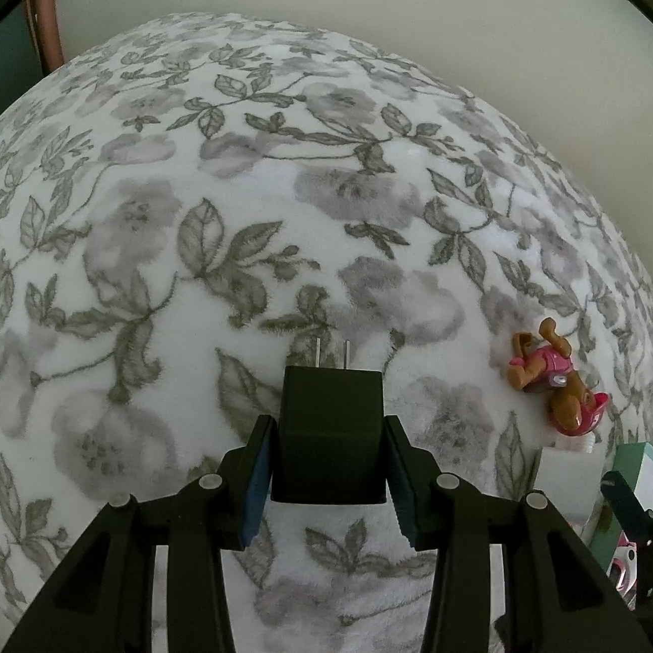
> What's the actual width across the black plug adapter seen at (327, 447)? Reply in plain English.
To grasp the black plug adapter seen at (327, 447), the gripper must open about 1.4 in.
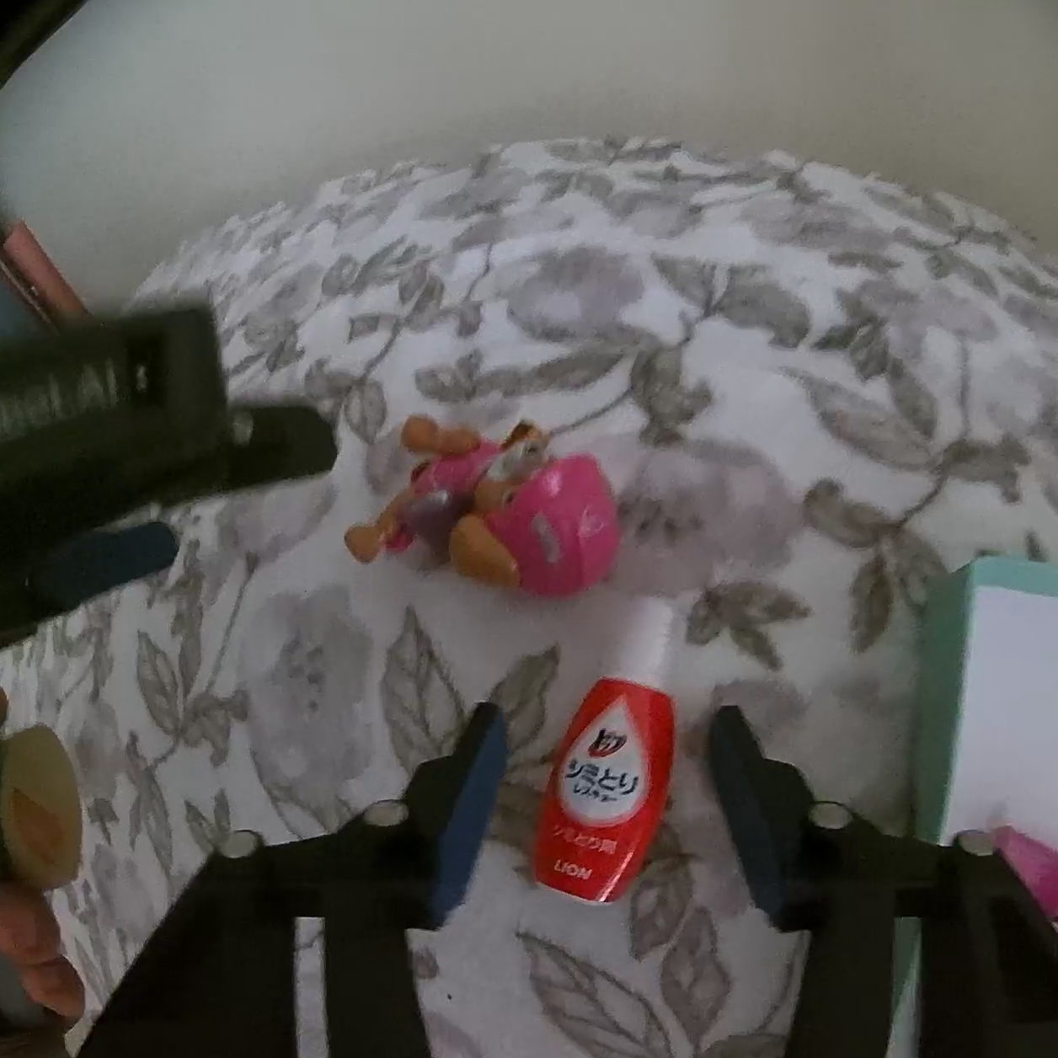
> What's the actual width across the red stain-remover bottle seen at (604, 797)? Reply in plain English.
To grasp the red stain-remover bottle seen at (604, 797), the gripper must open about 1.0 in.
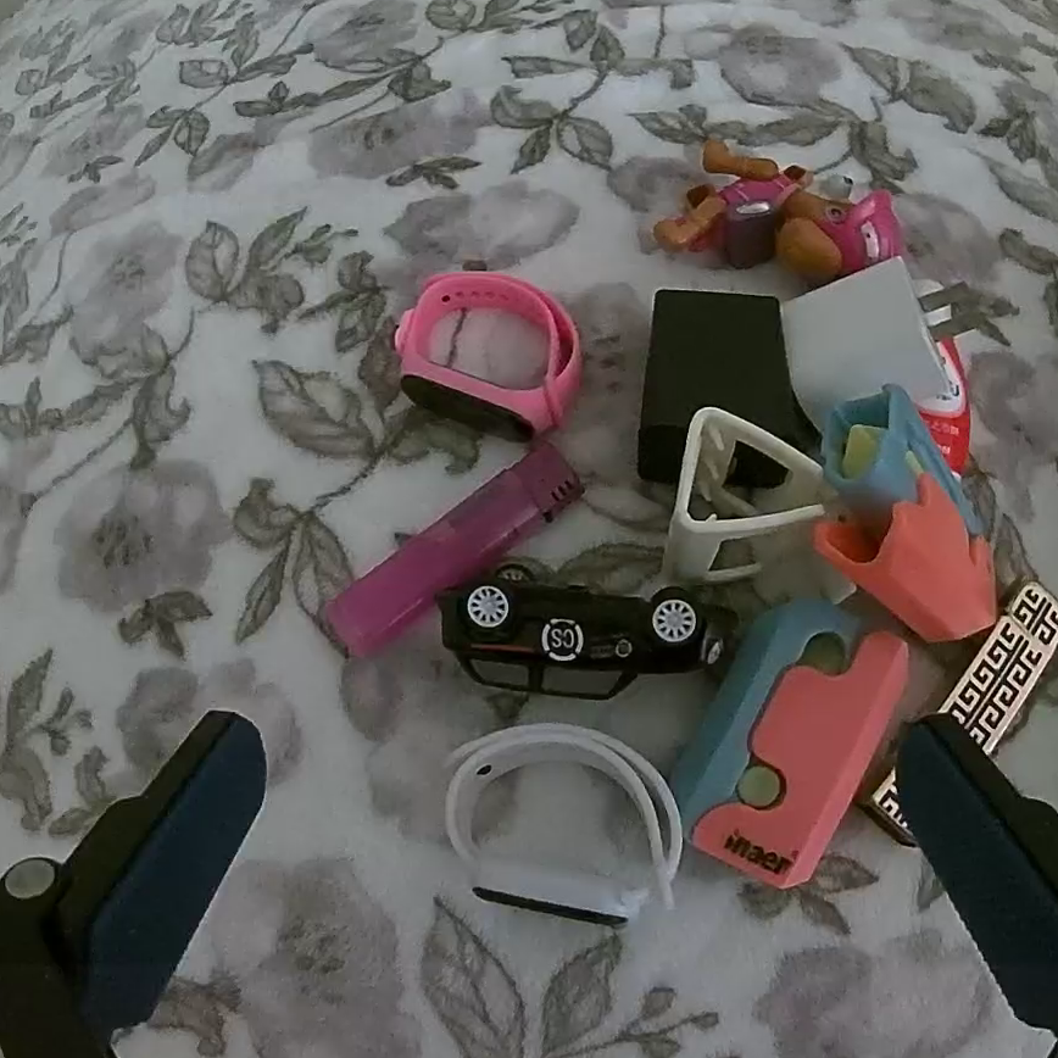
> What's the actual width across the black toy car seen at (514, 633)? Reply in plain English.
To grasp the black toy car seen at (514, 633), the gripper must open about 1.0 in.
